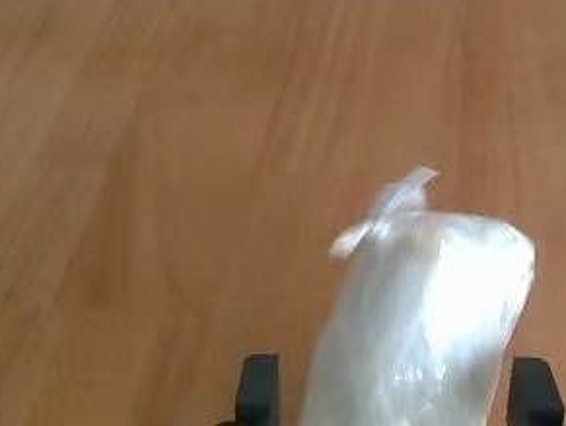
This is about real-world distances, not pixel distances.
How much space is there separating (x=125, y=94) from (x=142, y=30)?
0.047 m

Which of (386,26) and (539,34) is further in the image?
(386,26)

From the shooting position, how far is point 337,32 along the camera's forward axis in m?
0.359

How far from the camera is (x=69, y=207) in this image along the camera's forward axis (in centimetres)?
35.4

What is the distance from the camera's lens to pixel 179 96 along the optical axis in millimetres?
372

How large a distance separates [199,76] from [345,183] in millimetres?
110

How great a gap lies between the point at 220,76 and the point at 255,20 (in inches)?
1.53

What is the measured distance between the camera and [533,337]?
242mm

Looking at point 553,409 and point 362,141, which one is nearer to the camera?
point 553,409

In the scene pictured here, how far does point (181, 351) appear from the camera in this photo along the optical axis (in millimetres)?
289

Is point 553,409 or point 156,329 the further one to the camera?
point 156,329

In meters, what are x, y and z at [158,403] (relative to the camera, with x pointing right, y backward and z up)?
(-0.044, -0.279, -0.067)

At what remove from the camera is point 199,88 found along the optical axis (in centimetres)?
37.0

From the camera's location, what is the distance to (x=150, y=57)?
1.307 feet

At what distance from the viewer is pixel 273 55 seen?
0.366 m

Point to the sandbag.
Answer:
(411,360)

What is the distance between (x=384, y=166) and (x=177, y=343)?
10.4cm

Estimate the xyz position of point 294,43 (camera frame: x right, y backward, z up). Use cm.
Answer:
(0.6, -36.5, 8.1)
